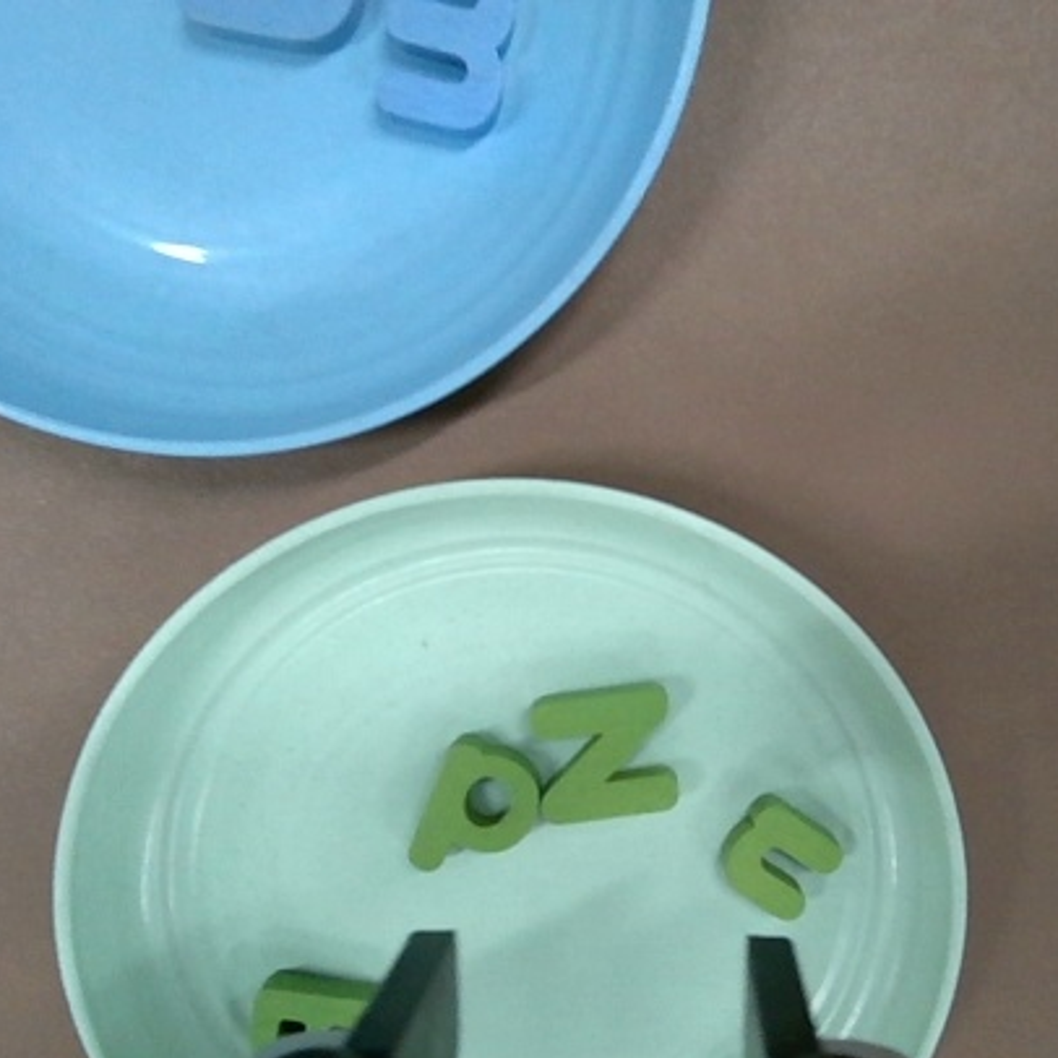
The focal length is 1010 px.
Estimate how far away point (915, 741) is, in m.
0.21
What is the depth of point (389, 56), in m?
0.20
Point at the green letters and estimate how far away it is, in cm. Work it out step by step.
Position in the image: (577, 775)
Edge pixels: (596, 688), (614, 816)
Apparent size = √((614 - 596)² + (816 - 688)²) = 129 px
True size ≈ 3.0 cm
Distance = focal length × true size / apparent size = 1010 × 3.0 / 129 = 23.5 cm
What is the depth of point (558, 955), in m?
0.24
